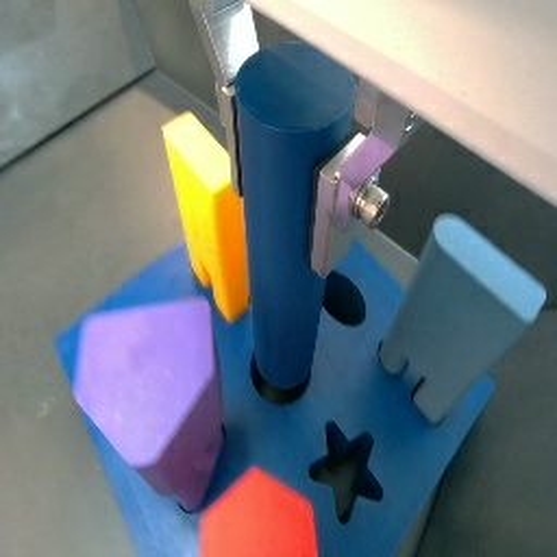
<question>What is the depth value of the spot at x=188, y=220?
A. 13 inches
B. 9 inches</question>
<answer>B</answer>
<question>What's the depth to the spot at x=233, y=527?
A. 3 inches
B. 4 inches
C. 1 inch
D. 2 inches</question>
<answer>B</answer>
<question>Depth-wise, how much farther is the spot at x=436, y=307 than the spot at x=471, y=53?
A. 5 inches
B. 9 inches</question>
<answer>A</answer>
